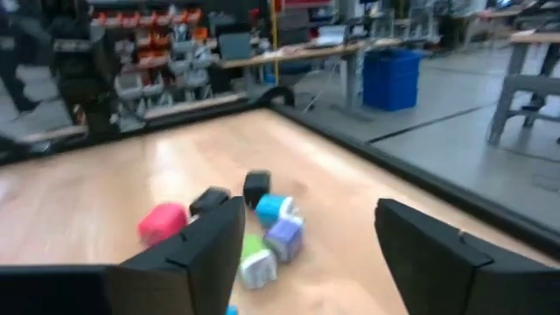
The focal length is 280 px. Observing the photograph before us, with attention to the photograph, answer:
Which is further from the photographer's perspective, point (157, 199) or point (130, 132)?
point (130, 132)

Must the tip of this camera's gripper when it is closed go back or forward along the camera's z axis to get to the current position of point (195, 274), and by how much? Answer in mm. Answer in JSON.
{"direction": "back", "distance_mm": 47}

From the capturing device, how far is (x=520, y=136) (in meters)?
2.42

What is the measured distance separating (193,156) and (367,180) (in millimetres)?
294

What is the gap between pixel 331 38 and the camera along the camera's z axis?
9.166 ft

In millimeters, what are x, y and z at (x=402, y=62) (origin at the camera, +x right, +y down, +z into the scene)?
(1284, -1034, 3015)

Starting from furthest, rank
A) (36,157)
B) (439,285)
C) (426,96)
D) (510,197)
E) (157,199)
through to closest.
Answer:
(426,96)
(510,197)
(36,157)
(157,199)
(439,285)

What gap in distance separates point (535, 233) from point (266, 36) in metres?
3.23

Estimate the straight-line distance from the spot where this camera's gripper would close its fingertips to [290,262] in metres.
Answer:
0.18

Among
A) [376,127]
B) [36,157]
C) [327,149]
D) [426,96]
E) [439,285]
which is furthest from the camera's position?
[426,96]

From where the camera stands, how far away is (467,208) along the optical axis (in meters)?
0.31

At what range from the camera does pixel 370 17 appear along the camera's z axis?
4.73 meters

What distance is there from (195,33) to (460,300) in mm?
2396

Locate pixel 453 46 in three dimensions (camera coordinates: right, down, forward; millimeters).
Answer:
(3272, -2158, 5397)

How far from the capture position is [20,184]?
45.1cm

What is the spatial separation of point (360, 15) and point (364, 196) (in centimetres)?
543.4

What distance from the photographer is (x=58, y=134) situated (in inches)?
23.67

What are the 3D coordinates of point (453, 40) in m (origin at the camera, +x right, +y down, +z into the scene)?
(3.252, -2.260, 5.363)

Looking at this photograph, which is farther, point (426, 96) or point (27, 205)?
point (426, 96)

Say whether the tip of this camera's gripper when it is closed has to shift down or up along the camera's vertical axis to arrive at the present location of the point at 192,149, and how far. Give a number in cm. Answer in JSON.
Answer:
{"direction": "up", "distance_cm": 3.9}

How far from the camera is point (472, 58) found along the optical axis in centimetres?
529.5

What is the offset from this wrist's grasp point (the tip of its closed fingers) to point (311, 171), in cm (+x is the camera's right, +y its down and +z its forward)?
(3.4, -0.2, 31.5)

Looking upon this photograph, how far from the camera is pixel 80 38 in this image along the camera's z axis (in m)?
0.41

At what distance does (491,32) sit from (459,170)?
16.056 ft

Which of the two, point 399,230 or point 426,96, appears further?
point 426,96

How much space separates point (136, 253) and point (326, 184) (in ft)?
0.79

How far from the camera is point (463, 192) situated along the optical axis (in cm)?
31.9
